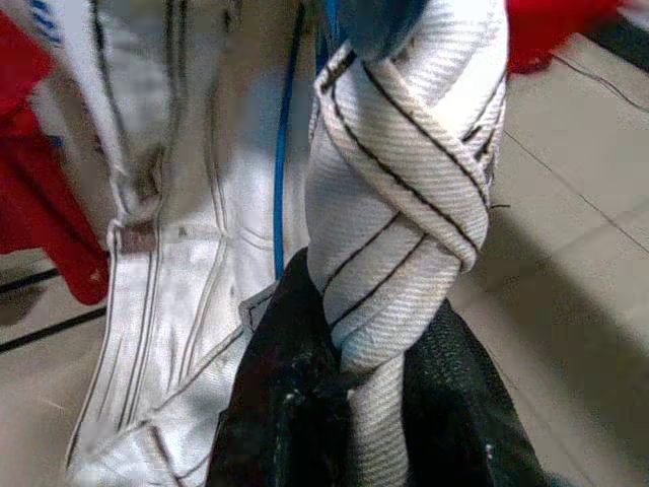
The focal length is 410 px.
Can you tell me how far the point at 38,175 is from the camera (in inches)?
18.95

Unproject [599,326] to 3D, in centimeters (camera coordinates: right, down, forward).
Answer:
(57.5, 18.8, 84.9)

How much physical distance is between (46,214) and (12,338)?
471mm

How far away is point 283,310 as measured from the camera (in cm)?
6.5

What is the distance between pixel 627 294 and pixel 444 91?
3.470ft

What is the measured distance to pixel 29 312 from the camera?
33.49 inches

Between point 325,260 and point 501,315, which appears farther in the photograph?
point 501,315

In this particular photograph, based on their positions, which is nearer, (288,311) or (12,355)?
(288,311)

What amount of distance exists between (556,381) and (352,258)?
0.92m

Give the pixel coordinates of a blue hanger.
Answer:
[370, 19]

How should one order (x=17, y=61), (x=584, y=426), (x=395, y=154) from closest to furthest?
(x=395, y=154)
(x=17, y=61)
(x=584, y=426)

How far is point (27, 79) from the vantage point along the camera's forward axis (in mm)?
350

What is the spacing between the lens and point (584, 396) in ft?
2.61

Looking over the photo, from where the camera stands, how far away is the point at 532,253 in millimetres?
934

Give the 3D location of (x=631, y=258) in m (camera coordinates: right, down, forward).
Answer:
(0.705, 0.050, 0.934)

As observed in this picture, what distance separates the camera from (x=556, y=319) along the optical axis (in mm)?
853

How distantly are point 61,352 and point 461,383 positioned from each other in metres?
0.96

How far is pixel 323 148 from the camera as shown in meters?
0.06
